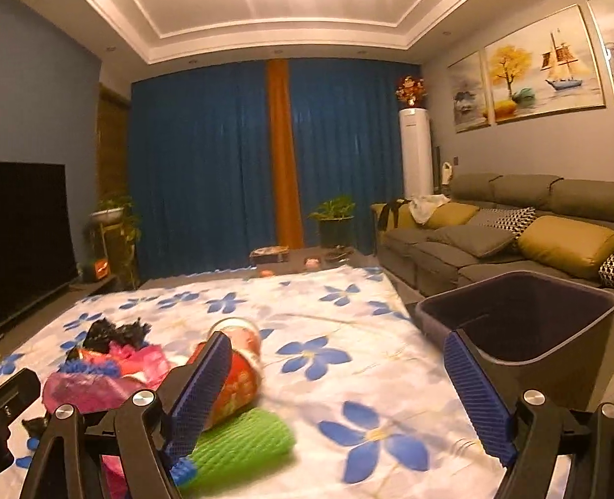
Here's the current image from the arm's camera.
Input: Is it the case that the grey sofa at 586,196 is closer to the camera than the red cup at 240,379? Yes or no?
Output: no
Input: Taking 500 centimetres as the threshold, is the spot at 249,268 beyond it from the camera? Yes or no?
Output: no
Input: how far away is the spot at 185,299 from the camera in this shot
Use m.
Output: The spot at 185,299 sits about 0.634 metres away.
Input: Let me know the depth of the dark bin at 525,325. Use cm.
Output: About 40.2 centimetres.
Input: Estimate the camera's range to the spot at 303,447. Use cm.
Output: About 22.6 centimetres from the camera.
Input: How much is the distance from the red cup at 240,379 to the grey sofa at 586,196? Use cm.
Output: Just about 198.0 centimetres.
